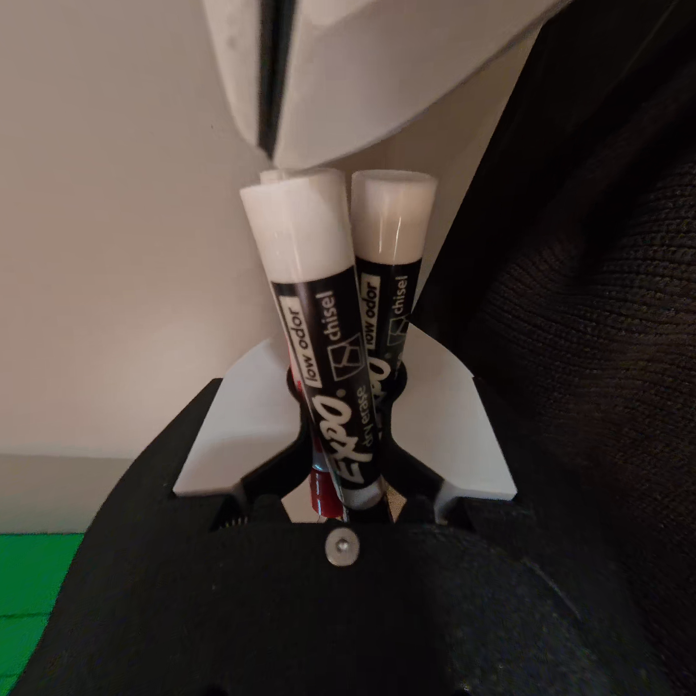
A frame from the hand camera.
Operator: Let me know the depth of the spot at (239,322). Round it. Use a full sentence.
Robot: The spot at (239,322) lies at roughly 16 centimeters from the camera.
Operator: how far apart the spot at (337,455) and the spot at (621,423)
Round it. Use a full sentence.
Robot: Going straight from the spot at (337,455) to the spot at (621,423) covers 17 centimeters.
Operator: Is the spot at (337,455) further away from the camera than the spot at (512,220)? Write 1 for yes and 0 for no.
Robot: 0
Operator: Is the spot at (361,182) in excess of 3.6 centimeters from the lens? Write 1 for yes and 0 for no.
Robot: 1
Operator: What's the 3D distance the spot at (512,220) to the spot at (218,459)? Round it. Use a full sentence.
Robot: Going straight from the spot at (512,220) to the spot at (218,459) covers 20 centimeters.
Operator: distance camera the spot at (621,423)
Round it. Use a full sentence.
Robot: By my estimate, the spot at (621,423) is 15 centimeters from the camera.
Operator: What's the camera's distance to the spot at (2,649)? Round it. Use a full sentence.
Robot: Looking through the camera, the spot at (2,649) is about 16 centimeters away.
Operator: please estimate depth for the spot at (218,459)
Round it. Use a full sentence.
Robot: The spot at (218,459) lies at roughly 7 centimeters from the camera.
